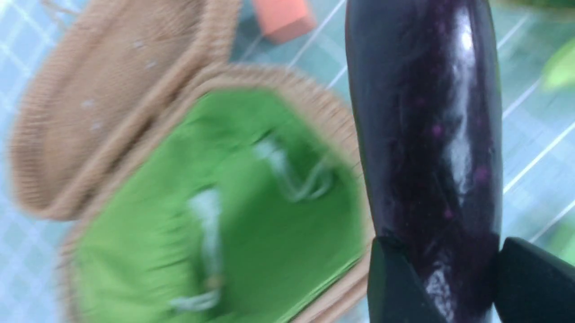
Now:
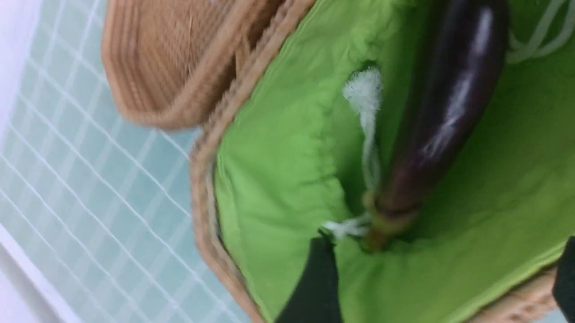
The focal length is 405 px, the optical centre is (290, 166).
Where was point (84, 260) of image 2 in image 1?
out of view
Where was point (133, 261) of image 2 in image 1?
out of view
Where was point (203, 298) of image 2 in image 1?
out of view
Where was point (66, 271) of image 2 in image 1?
out of view
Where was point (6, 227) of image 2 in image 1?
out of view
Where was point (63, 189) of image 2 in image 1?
out of view
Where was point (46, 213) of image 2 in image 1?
out of view
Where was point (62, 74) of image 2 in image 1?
out of view
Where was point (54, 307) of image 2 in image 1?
out of view
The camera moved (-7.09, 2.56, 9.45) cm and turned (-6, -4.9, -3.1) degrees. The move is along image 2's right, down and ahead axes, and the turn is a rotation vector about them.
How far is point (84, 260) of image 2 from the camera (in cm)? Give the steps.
Same point in image 1: out of view, so can't triangulate
Depth by eye ≈ 44.0 cm
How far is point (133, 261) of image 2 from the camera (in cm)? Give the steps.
Same point in image 1: out of view, so can't triangulate
Depth by eye ≈ 41.0 cm
